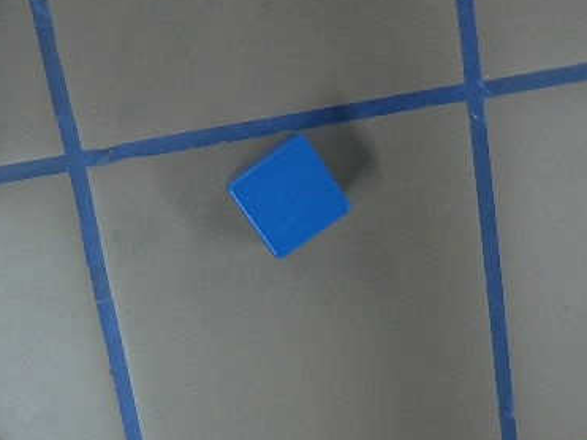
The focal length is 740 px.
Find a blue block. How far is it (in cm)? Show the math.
Position in the image: (288, 193)
Opposite edges: (262, 158), (315, 233)
Size in the image = √((315 - 262)² + (233 - 158)²) = 92 px
Actual size ≈ 4.9 cm
Distance = focal length · actual size / size in the image = 740 · 4.9 / 92 = 39.4 cm
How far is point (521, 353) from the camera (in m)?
0.468
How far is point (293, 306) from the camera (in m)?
0.455
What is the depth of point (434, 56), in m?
0.428
